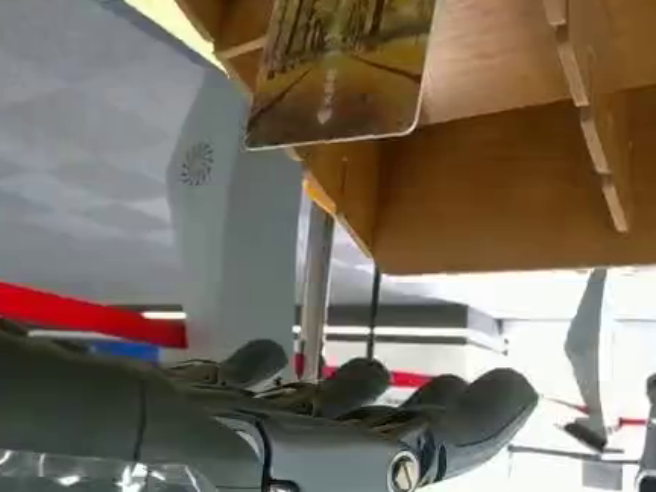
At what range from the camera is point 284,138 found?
0.166 m

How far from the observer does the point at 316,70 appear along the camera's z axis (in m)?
0.165

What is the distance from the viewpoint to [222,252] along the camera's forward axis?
1.190 m

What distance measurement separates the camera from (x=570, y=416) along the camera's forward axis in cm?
350.0

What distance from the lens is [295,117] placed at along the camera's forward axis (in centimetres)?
16.5

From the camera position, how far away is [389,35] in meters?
0.153

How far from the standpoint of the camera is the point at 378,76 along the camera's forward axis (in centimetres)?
15.2

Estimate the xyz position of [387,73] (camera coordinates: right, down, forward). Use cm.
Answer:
(1.4, -4.0, 15.1)

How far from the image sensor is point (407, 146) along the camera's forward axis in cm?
26.6

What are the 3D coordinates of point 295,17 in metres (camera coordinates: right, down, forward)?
(-0.009, -0.062, 0.176)

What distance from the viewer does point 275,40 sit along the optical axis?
17.9cm
